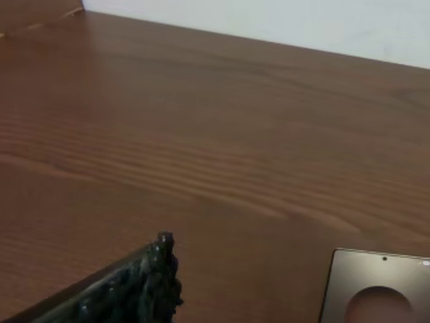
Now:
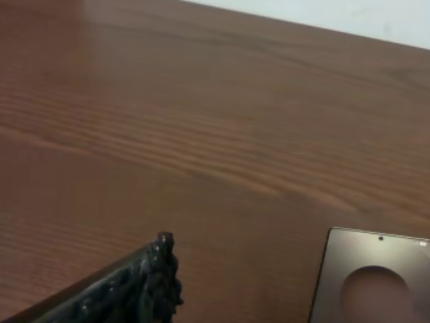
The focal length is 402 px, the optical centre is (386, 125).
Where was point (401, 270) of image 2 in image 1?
[404, 290]
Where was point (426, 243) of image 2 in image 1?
out of view
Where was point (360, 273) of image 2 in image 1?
[364, 293]
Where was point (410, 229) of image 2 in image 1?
[414, 248]
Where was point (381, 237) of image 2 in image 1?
[385, 257]
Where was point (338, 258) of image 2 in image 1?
[342, 279]
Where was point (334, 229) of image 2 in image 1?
[338, 251]
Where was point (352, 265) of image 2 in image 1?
[357, 286]
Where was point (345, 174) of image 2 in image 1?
[348, 195]
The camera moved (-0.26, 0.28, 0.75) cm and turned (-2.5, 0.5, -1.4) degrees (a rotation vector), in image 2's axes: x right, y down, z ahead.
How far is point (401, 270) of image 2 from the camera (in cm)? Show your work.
In image 1: (404, 290)
Lens distortion: small
Corrected for the turn = (404, 290) rotated by (2.5, -0.5, 1.4) degrees = (396, 270)
Shift in x = 396 - 401 = -5 px, too small to triangulate
Depth by eye: about 26.6 cm
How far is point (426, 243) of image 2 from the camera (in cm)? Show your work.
In image 1: out of view, so can't triangulate
Depth by eye: about 28.5 cm
